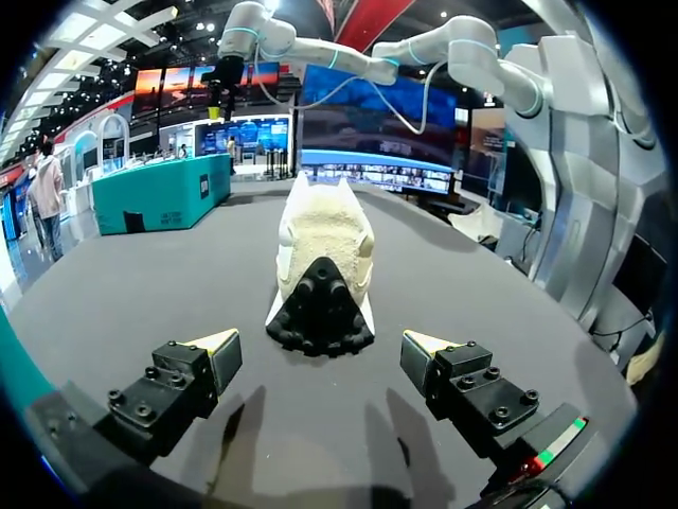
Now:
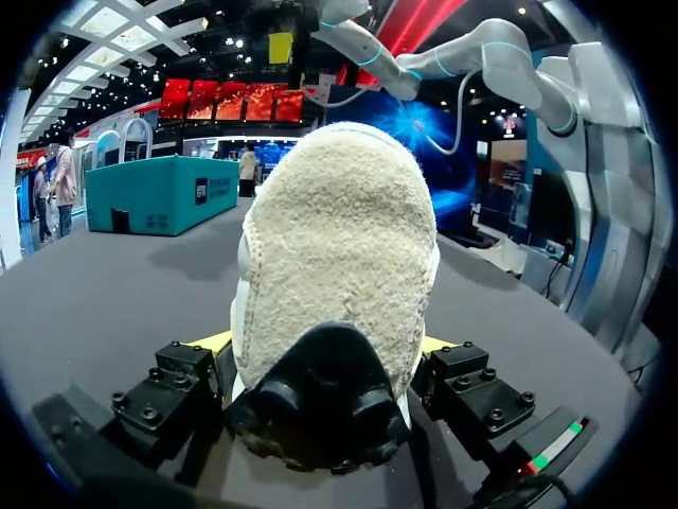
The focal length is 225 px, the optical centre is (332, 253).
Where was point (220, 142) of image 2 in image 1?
[197, 126]
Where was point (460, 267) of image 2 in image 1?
[427, 235]
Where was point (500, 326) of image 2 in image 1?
[452, 278]
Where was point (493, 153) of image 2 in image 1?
[473, 120]
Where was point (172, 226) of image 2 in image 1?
[185, 220]
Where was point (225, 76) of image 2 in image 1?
[197, 61]
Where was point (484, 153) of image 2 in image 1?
[465, 120]
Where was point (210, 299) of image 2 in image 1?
[242, 273]
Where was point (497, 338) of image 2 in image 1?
[448, 286]
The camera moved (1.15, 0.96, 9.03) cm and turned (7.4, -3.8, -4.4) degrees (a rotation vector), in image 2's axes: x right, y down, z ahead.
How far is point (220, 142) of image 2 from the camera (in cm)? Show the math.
Same point in image 1: (197, 126)
Lens distortion: too large to triangulate
Depth by eye ≈ 503.4 cm
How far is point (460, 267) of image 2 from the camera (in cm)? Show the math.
Same point in image 1: (427, 235)
Lens distortion: too large to triangulate
Depth by eye ≈ 33.0 cm
